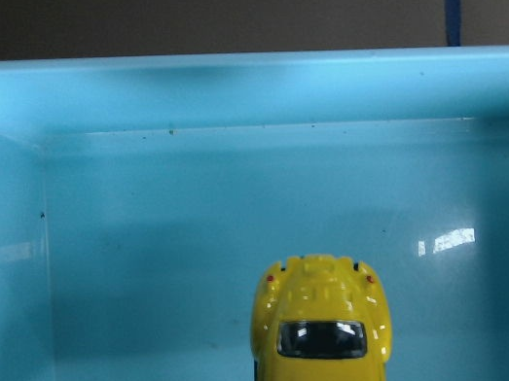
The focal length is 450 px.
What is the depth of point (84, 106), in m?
0.210
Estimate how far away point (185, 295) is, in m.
0.265
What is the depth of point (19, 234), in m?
0.237
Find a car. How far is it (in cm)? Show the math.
Location: (321, 324)
Edges: (251, 343), (391, 343)
Span in pixels = 391 - 251 = 140 px
Physical span: about 4.3 cm
Depth = focal length * physical span / span in pixels = 450 * 4.3 / 140 = 13.8 cm
